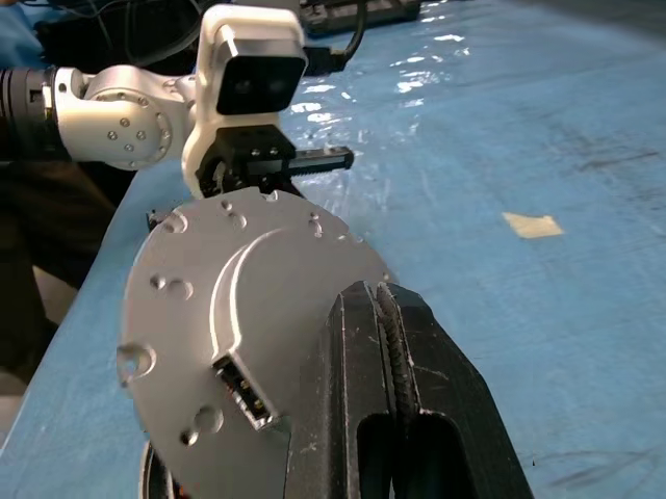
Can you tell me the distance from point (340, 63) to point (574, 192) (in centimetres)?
17.1

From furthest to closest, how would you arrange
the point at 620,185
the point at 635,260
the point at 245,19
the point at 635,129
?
1. the point at 635,129
2. the point at 620,185
3. the point at 635,260
4. the point at 245,19

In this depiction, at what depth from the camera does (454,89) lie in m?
0.429

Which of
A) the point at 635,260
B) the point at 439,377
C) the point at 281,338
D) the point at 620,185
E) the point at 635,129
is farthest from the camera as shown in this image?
the point at 635,129

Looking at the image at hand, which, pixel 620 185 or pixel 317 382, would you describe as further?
pixel 620 185

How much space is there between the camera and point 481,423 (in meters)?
0.060

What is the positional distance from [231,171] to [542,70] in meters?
0.389

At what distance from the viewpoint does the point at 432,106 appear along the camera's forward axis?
403 mm

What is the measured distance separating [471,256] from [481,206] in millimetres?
52

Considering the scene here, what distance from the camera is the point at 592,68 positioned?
420 mm

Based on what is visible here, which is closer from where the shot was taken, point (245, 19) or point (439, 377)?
point (439, 377)

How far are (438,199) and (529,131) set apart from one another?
12.4cm

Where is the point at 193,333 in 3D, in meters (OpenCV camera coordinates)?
(-0.028, 0.017, 0.085)

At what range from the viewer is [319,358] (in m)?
0.074

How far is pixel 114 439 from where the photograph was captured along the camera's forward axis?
6.85 inches

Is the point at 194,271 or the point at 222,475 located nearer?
the point at 222,475

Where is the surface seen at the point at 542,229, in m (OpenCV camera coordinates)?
(0.128, -0.014, 0.243)

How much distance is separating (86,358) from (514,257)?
0.235 meters

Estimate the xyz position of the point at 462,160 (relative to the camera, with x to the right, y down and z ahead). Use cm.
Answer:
(10.4, -7.2, 31.6)

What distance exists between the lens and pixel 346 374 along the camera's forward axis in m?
0.065

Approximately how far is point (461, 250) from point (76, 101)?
0.799 ft

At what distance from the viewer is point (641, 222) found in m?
0.234

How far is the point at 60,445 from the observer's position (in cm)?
17.6
